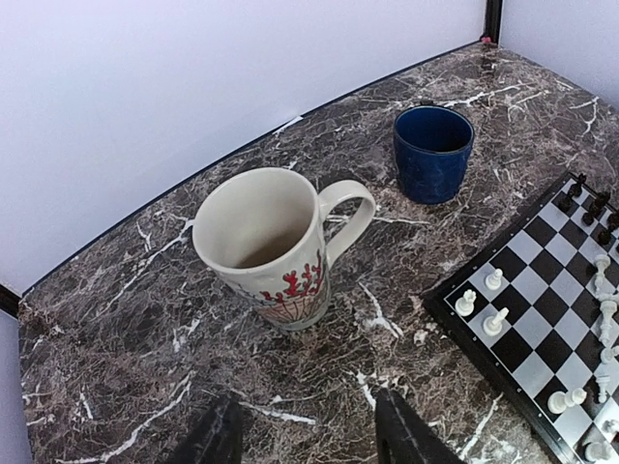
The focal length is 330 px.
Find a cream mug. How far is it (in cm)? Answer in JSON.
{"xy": [256, 234], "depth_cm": 29.3}
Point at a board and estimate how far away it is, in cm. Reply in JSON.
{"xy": [545, 352], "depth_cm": 22.8}
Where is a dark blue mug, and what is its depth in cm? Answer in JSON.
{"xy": [432, 135], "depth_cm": 36.8}
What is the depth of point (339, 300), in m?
0.325
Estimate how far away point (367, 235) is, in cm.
36.4
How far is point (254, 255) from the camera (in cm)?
30.3
